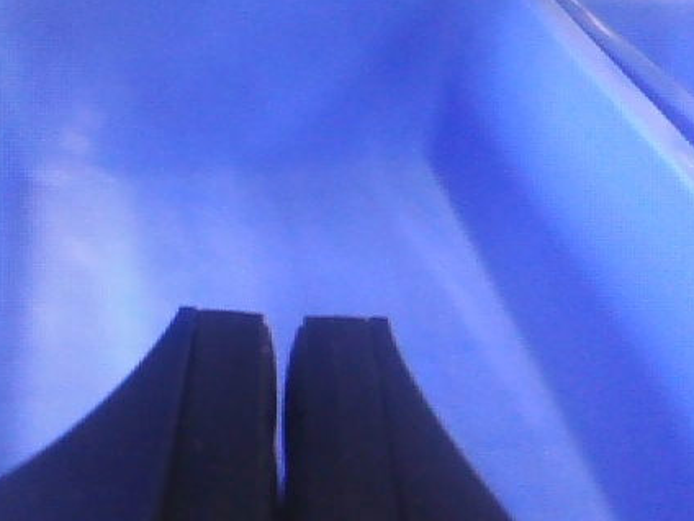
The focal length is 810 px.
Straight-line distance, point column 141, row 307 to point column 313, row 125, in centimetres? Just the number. 18.1
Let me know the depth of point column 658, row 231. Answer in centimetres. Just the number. 37.2
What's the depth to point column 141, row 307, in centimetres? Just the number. 47.5
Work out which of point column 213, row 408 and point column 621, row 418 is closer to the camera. point column 213, row 408
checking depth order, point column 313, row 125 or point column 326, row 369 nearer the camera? point column 326, row 369
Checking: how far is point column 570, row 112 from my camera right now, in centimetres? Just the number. 42.9
